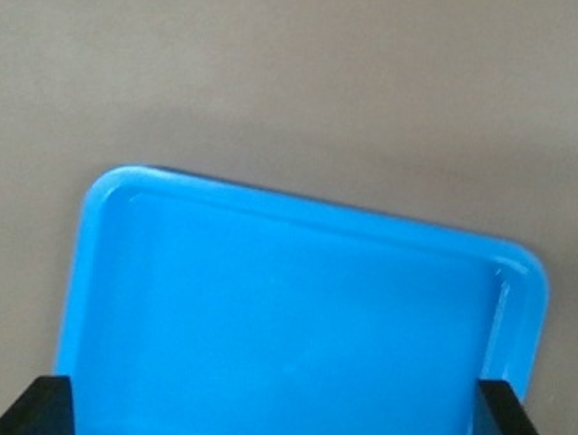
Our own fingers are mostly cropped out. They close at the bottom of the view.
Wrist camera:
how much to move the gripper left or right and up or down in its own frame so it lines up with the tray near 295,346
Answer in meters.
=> 0.006 m to the left / 0.108 m down.
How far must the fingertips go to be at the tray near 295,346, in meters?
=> About 0.356 m.
